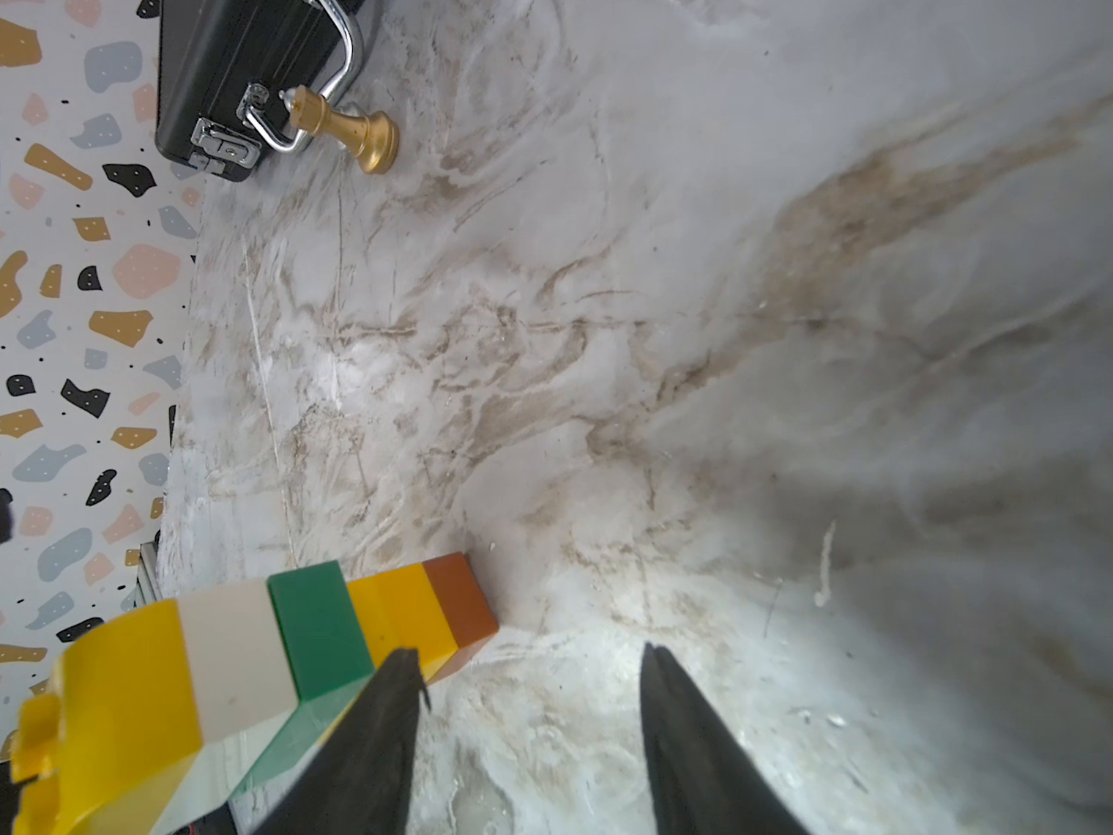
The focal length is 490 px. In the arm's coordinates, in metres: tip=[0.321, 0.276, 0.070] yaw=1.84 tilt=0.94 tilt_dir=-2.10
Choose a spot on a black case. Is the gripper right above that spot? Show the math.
Black case: pixel (242, 34)
Spot straight below the gripper: (673, 616)
Error right in the image ≈ -0.231 m
Error up in the image ≈ 0.274 m
Image right, in the arm's axes = (cos(yaw), sin(yaw)) = (cos(1.84), sin(1.84)) = (-0.266, 0.964)
Image up, in the arm's axes = (-sin(yaw), cos(yaw)) = (-0.964, -0.266)
Move = error right · image right + error up · image up = -0.231 · (-0.266, 0.964) + 0.274 · (-0.964, -0.266) = (-0.203, -0.296) m
New position = tip + move = (0.321, 0.276) + (-0.203, -0.296) = (0.118, -0.020) m
Length of the move = √((-0.203)² + (-0.296)²) = 0.359 m
Lined up (within 0.02 m)? 0.359 ≥ 0.02, so no
